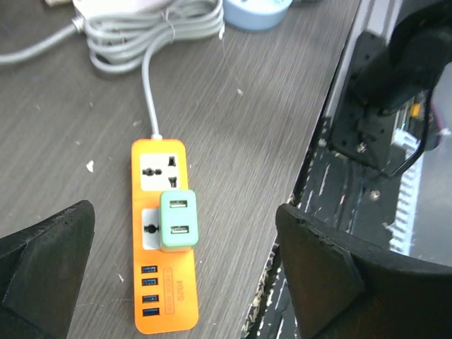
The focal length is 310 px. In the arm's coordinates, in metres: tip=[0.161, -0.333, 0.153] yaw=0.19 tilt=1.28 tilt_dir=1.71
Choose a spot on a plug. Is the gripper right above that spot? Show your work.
Plug: at (179, 233)
Where the gripper would land: (170, 233)
Offset right in the image: about 0.007 m
Offset up in the image: about 0.001 m
Image right, in the arm's axes = (cos(yaw), sin(yaw)) = (cos(0.19), sin(0.19)) = (0.982, 0.189)
Image up, in the arm's axes = (-sin(yaw), cos(yaw)) = (-0.189, 0.982)
Move = offset right * image right + offset up * image up = 0.007 * (0.982, 0.189) + 0.001 * (-0.189, 0.982) = (0.007, 0.002) m
New position = tip + move = (0.161, -0.333) + (0.007, 0.002) = (0.168, -0.331) m
Length of the move = sqrt(0.007^2 + 0.002^2) = 0.007 m
Lined up (within 0.02 m)? 0.007 < 0.02, so yes
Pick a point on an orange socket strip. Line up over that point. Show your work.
Orange socket strip: at (165, 286)
Where the gripper would land: (170, 233)
Offset right in the image: about 0.003 m
Offset up in the image: about -0.032 m
Image right, in the arm's axes = (cos(yaw), sin(yaw)) = (cos(0.19), sin(0.19)) = (0.982, 0.189)
Image up, in the arm's axes = (-sin(yaw), cos(yaw)) = (-0.189, 0.982)
Move = offset right * image right + offset up * image up = 0.003 * (0.982, 0.189) + (-0.032) * (-0.189, 0.982) = (0.009, -0.031) m
New position = tip + move = (0.161, -0.333) + (0.009, -0.031) = (0.170, -0.364) m
Length of the move = sqrt(0.009^2 + (-0.031)^2) = 0.032 m
Lined up before the move (within 0.02 m)? 0.032 >= 0.02, so no
